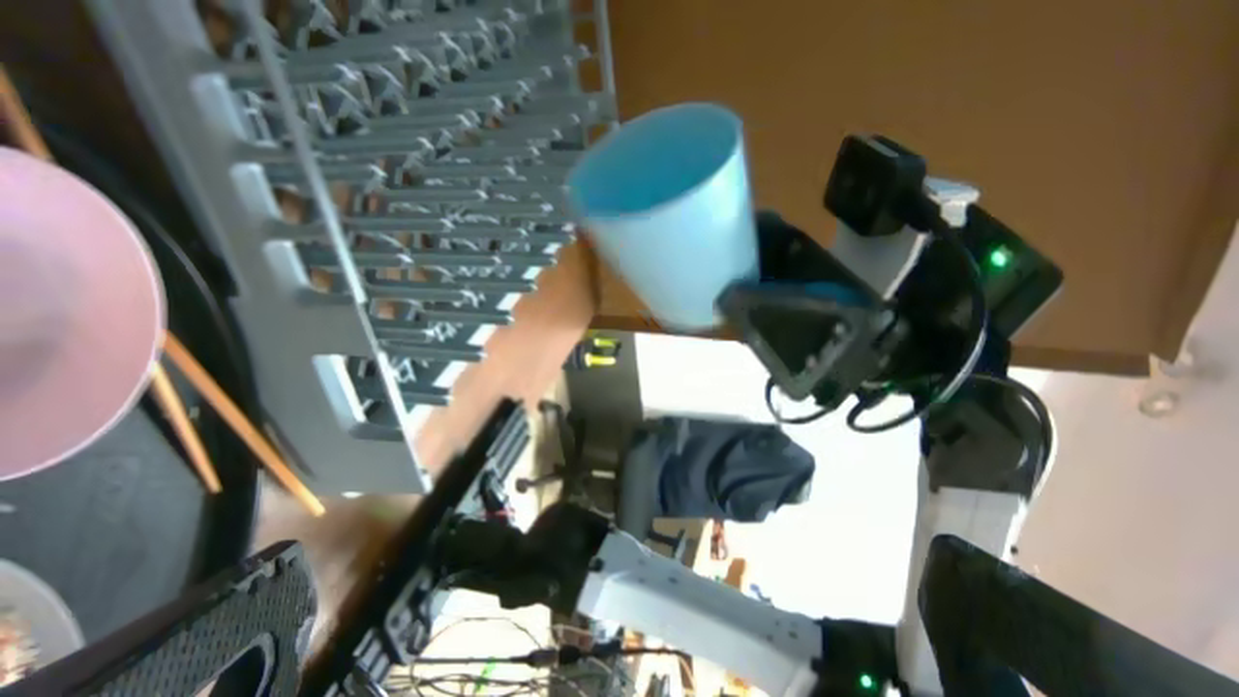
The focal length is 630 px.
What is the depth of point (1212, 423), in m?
2.147
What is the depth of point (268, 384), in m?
0.376
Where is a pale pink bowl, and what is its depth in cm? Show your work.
Location: (80, 277)
Opposite edges: (82, 182), (82, 448)
Span in pixels = 448 - 182 = 266 px
Actual span ≈ 10.6 cm
Distance from the camera = focal length * actual span / span in pixels = 630 * 10.6 / 266 = 25.1 cm
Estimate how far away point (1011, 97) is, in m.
0.708
